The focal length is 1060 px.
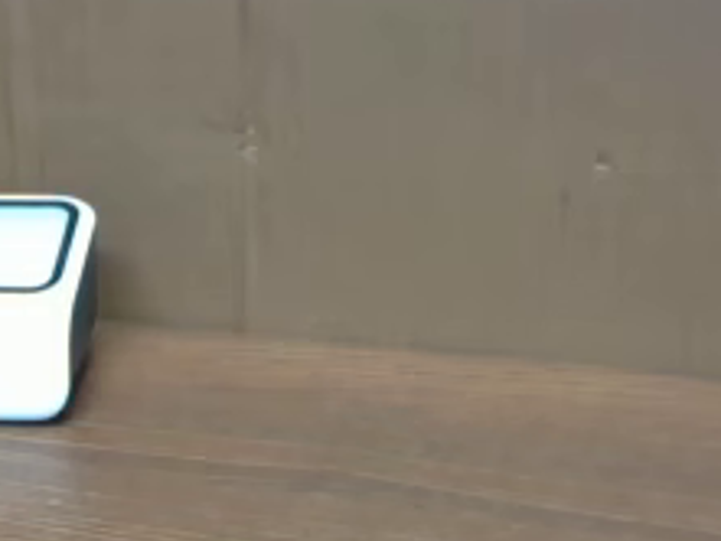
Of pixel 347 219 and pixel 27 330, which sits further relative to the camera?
pixel 347 219

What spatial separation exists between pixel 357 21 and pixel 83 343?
22.4cm

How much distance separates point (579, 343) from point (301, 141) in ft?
0.631

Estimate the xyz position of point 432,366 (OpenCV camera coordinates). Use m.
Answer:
(0.039, 0.056, 0.612)

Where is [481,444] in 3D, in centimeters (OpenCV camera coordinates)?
(5.8, 8.7, 53.0)

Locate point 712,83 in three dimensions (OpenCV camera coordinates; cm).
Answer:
(16.9, -9.0, 56.2)

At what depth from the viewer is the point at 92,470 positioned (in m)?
0.484

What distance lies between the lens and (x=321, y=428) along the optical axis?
1.759 ft

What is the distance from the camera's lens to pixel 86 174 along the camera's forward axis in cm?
63.3

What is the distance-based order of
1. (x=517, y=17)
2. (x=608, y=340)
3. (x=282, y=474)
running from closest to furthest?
(x=282, y=474) → (x=517, y=17) → (x=608, y=340)

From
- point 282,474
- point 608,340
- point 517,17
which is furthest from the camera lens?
point 608,340

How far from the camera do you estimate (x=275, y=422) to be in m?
0.541

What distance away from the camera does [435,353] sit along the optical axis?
633 mm

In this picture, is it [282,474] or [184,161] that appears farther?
[184,161]

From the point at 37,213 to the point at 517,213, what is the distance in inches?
10.31

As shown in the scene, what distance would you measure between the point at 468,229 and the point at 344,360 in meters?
0.101

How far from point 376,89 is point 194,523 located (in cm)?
26.1

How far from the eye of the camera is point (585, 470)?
51.2cm

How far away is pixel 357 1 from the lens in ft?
1.885

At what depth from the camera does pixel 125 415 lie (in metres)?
0.536

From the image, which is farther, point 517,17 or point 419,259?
point 419,259

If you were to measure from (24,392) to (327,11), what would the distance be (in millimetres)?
256

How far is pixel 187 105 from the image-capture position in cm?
60.8
